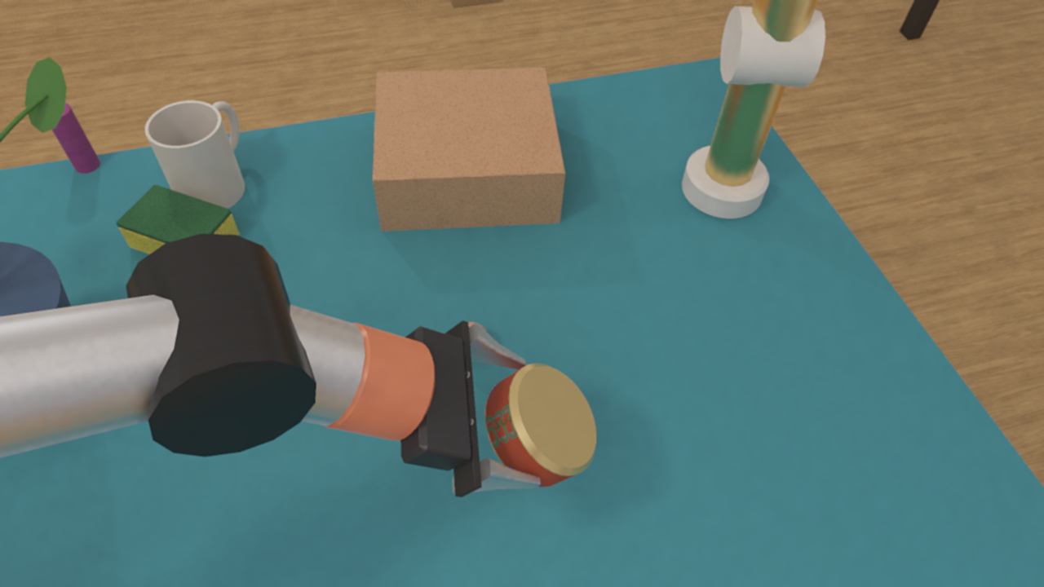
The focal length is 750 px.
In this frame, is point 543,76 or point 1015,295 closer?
point 543,76

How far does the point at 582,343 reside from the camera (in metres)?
0.751

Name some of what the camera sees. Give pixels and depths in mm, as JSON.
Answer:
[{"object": "can", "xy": [541, 424], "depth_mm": 520}, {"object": "cylinder", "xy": [76, 143], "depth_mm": 840}]

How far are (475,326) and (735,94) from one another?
0.415 meters

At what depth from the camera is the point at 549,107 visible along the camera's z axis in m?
0.853

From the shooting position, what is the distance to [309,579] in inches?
23.69

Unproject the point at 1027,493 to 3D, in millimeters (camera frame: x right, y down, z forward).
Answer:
(450, 178, 668)

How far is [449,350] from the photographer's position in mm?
499

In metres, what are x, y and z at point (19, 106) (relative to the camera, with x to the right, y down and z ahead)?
(-1.339, -0.499, 2.003)

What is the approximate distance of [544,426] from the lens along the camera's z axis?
1.709ft

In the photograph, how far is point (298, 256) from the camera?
80.7cm

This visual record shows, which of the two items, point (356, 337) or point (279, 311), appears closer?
point (279, 311)

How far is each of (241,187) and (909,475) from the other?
74.7 centimetres

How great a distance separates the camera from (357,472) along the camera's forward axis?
65.9cm

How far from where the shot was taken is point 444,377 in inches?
19.11

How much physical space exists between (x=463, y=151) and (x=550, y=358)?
0.796 feet

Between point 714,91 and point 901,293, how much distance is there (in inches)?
38.15

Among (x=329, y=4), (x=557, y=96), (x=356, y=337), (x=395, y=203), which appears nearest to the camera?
(x=356, y=337)
